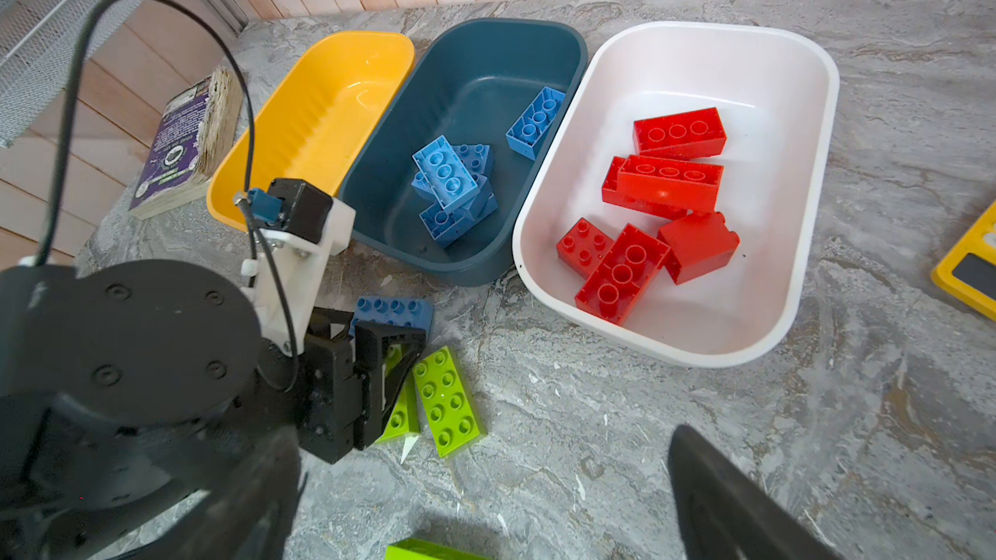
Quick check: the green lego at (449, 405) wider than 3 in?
Nope
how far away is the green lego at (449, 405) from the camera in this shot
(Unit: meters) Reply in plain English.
The green lego at (449, 405) lies at roughly 0.275 m from the camera.
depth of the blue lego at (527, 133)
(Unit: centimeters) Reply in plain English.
The blue lego at (527, 133) sits 37.1 cm from the camera.
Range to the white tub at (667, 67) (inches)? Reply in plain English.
The distance from the camera to the white tub at (667, 67) is 13.5 in.
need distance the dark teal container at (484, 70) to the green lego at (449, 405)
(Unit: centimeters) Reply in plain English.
The estimated distance from the green lego at (449, 405) to the dark teal container at (484, 70) is 32.0 cm.
